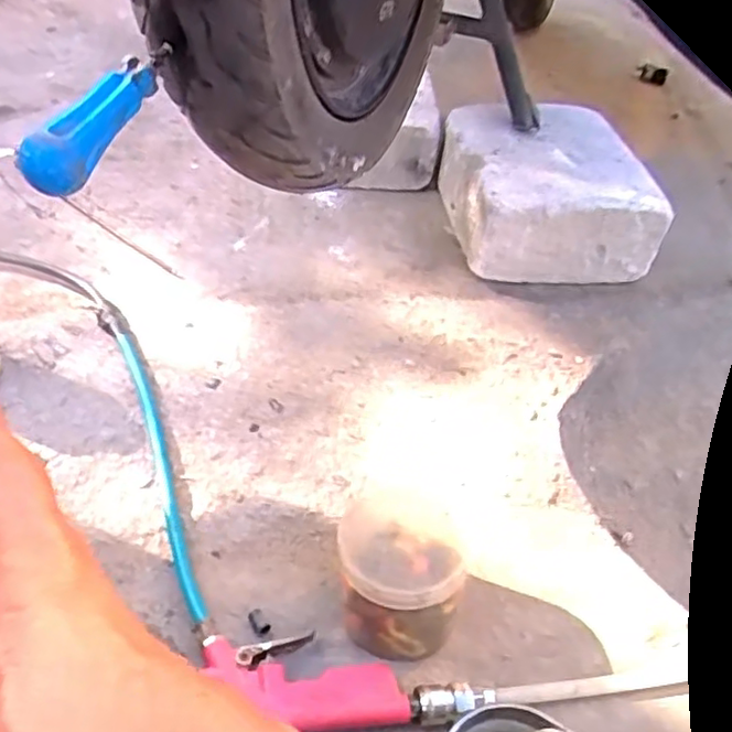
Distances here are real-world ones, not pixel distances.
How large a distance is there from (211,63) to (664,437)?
1.582 ft

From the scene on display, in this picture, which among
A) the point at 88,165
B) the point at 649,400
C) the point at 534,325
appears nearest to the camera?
the point at 88,165

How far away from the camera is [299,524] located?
52.3 centimetres

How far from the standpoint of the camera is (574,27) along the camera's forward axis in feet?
4.355

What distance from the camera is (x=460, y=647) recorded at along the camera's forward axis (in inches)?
18.36

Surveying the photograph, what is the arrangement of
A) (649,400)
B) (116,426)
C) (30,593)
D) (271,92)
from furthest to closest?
(649,400) → (116,426) → (271,92) → (30,593)

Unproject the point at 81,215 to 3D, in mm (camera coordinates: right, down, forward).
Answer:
(-308, -162, 754)

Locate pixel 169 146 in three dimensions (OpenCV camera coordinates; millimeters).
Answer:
(-249, -278, 883)

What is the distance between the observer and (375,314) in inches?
26.95

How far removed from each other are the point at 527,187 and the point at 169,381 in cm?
39.9

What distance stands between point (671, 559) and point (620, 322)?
10.39 inches

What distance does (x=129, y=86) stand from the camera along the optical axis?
30.7 centimetres

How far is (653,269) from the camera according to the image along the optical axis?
0.757 m

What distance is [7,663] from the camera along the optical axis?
0.175 metres

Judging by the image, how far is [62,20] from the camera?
3.652 feet

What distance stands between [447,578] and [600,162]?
549 mm

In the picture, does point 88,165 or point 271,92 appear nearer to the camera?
point 88,165

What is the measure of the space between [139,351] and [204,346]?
0.185ft

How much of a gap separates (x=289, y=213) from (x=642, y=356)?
0.406 metres

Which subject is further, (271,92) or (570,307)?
(570,307)

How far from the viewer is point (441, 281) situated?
737 millimetres

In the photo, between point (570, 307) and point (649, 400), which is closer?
point (649, 400)

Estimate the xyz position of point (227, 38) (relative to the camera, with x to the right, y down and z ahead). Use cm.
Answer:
(-6.2, -14.6, 31.2)
